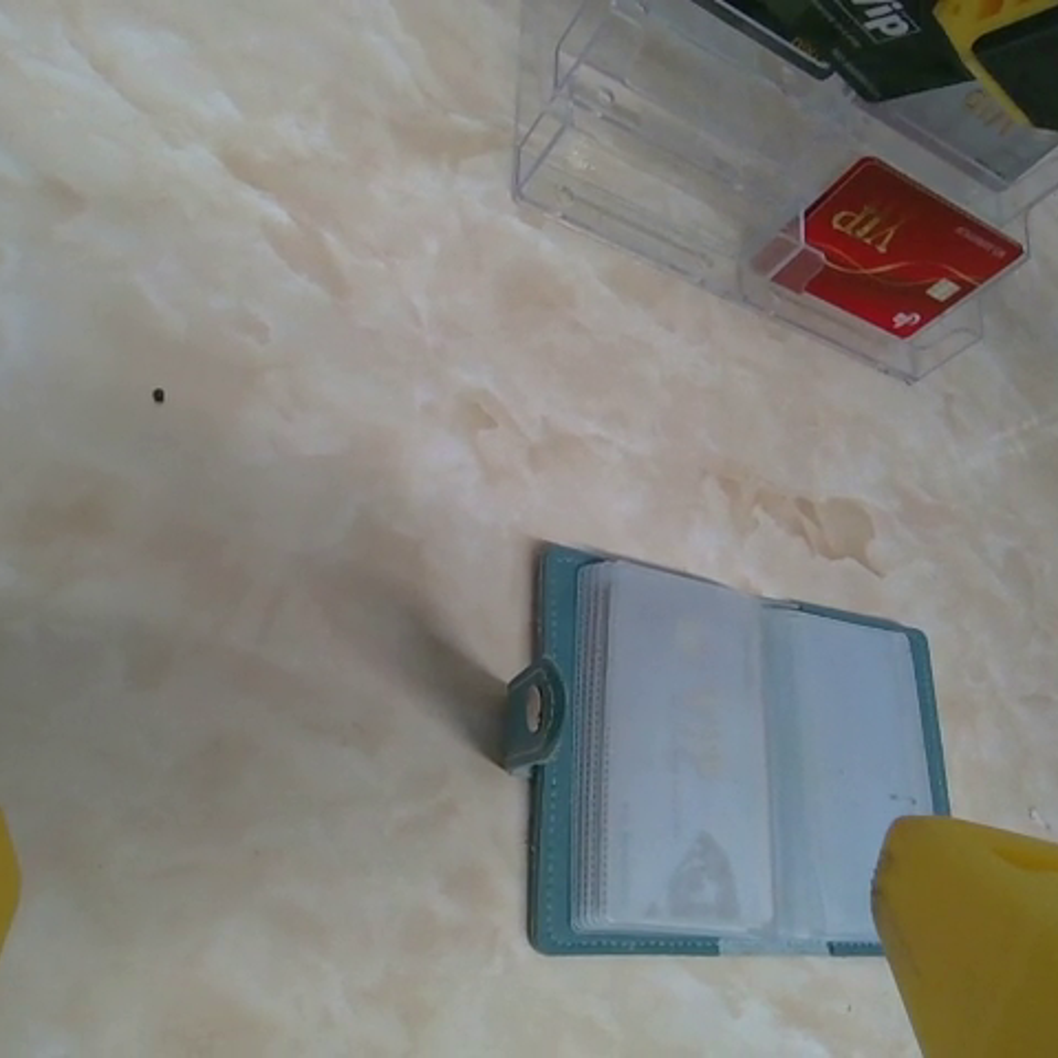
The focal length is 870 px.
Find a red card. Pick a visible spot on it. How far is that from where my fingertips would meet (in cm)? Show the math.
Where the fingertips would meet: at (446, 853), depth ≈ 9.4 cm
Red card: at (902, 254), depth ≈ 30.8 cm
Forward = object depth − fingertip depth = 30.8 − 9.4 = 21.4 cm
Right of the fingertips ≈ 16.5 cm
Down from the fingertips ≈ -13.5 cm
Total distance = √(forward² + right² + down²) = √(21.4² + 16.5² + (-13.5)²) = 30.2 cm
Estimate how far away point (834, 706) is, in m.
0.267
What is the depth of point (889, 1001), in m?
0.254
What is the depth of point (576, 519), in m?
0.254
